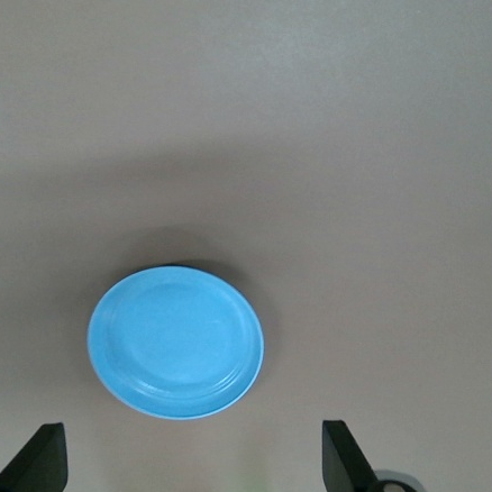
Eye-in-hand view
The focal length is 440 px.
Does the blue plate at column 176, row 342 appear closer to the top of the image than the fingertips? yes
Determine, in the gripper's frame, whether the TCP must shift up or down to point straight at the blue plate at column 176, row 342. down
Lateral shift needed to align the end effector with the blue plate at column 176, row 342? left: 4 centimetres
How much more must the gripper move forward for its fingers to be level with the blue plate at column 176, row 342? 34 centimetres
